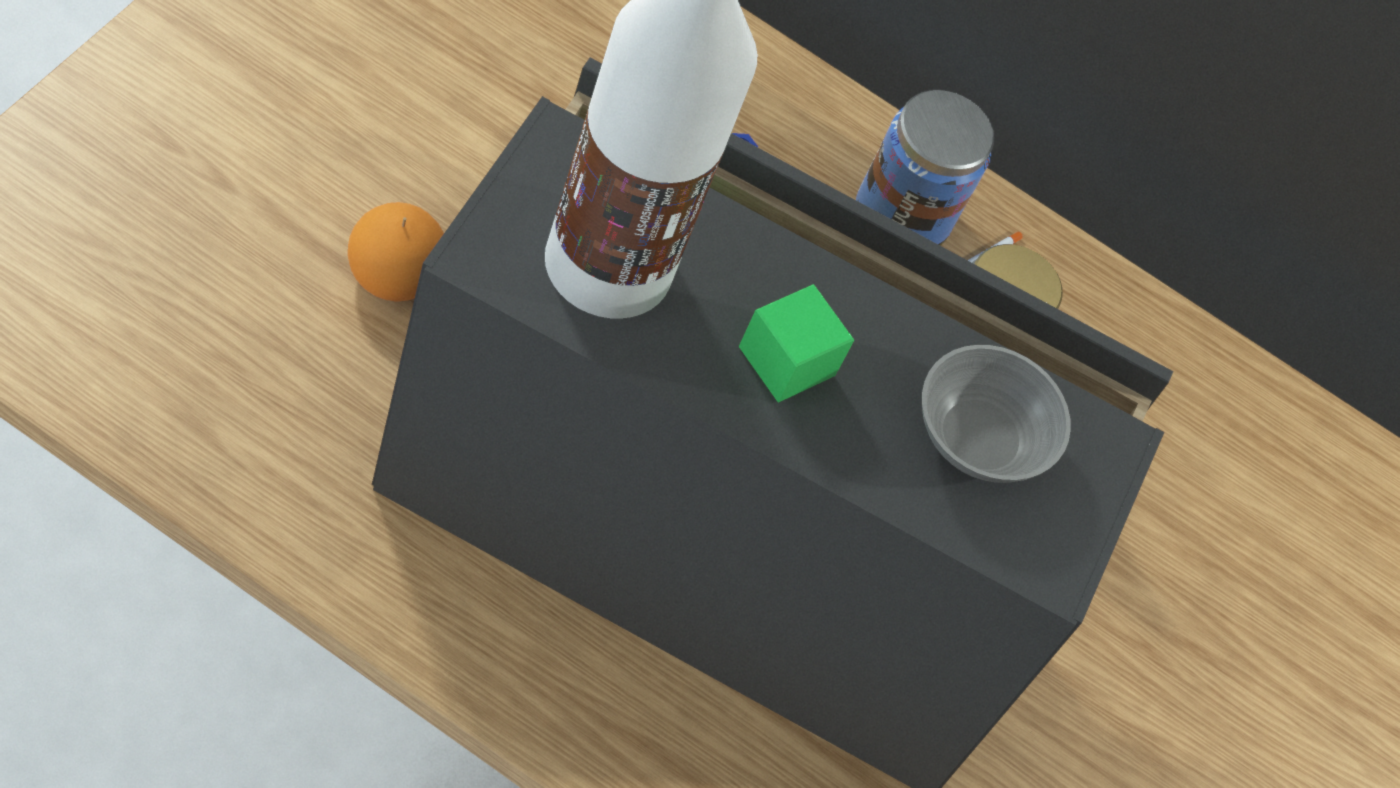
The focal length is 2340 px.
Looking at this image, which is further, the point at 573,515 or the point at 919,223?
the point at 919,223

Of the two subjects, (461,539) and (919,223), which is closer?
(461,539)

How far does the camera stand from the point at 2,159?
6.151ft

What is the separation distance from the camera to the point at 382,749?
104.35 inches

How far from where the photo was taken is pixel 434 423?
1.684 metres

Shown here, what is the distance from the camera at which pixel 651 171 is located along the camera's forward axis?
142.0 cm

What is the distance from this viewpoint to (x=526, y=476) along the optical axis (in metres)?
1.683

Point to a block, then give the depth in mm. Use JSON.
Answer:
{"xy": [796, 343], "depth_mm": 1522}

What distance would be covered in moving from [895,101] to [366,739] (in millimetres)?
958

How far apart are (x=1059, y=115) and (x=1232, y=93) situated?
18.5cm

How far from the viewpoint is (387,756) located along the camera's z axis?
2.648m

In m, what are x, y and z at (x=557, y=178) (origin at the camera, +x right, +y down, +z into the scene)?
(-0.098, -0.148, 1.607)

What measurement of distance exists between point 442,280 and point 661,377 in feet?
0.519

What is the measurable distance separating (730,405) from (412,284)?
1.321ft

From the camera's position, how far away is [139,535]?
271.7 centimetres

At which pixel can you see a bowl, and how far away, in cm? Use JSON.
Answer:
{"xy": [995, 414], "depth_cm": 158.4}

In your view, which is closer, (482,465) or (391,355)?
(482,465)

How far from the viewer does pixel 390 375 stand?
73.01 inches

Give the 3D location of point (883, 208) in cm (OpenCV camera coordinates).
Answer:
(15.7, -15.8, 199.6)
